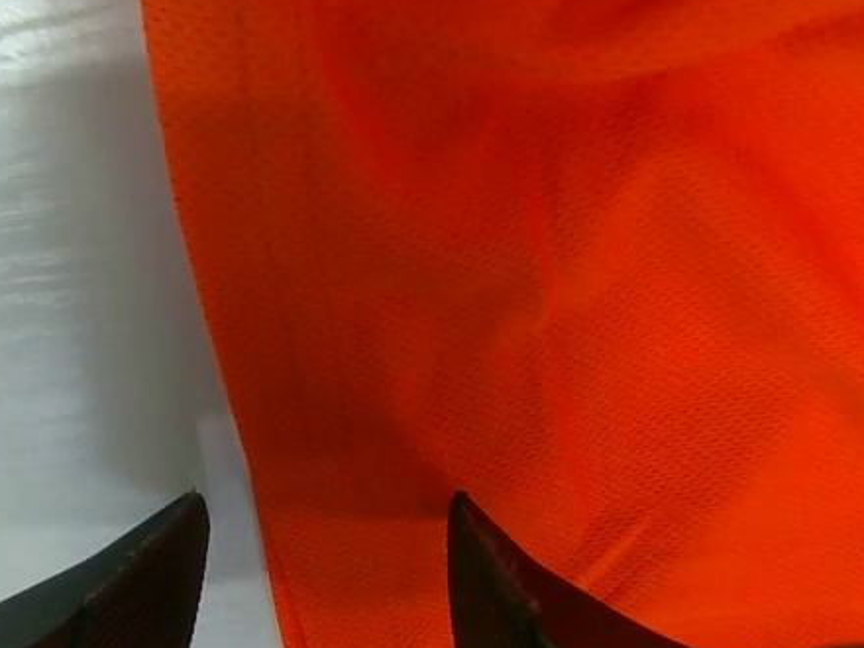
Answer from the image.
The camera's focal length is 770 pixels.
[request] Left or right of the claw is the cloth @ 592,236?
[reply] right
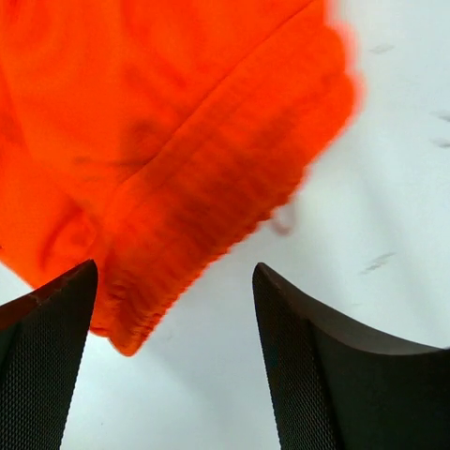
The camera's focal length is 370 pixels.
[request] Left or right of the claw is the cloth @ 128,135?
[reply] left
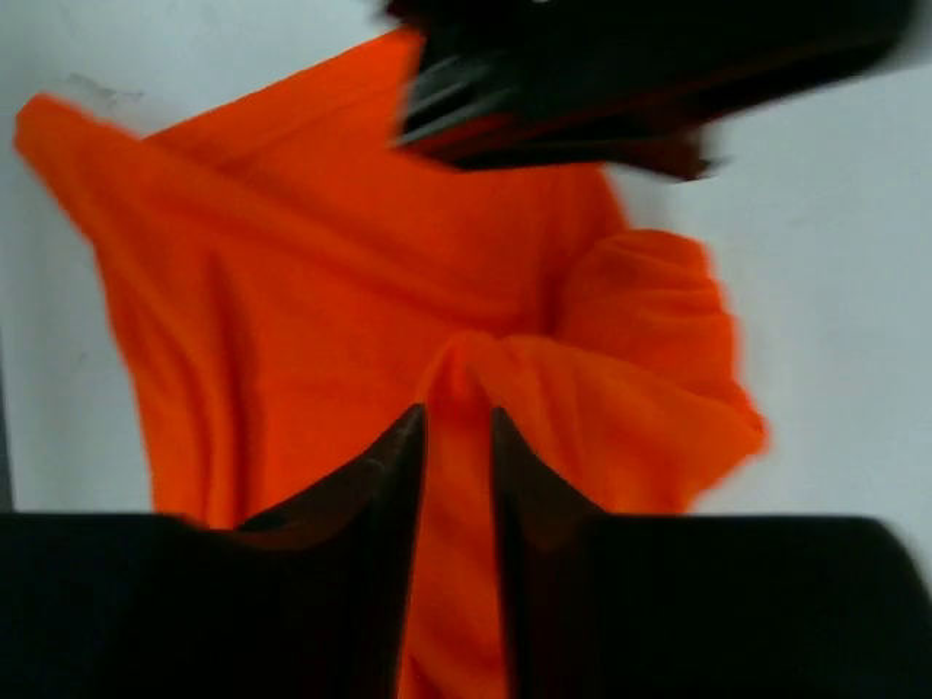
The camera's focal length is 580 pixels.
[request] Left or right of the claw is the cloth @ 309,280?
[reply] left
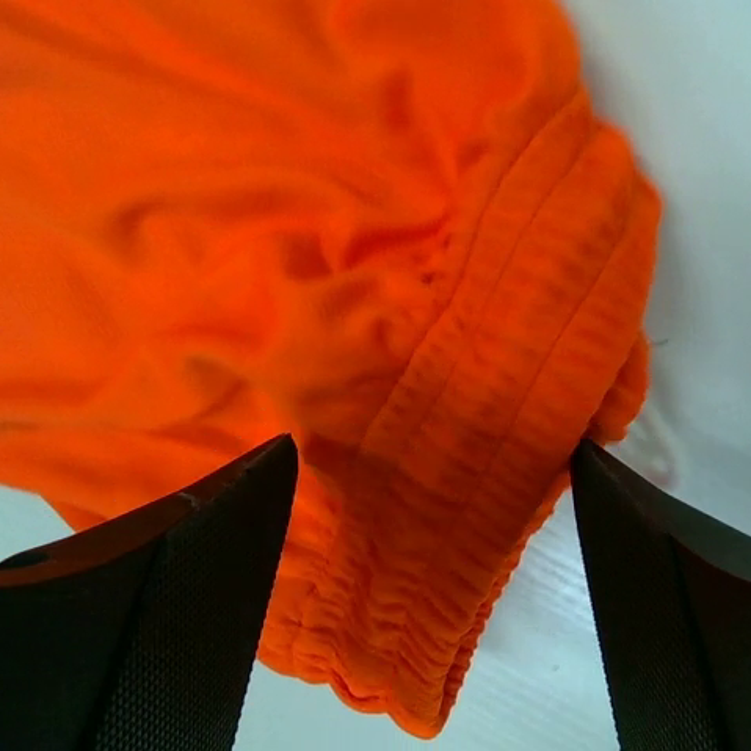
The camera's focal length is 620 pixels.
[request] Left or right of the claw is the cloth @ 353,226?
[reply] left
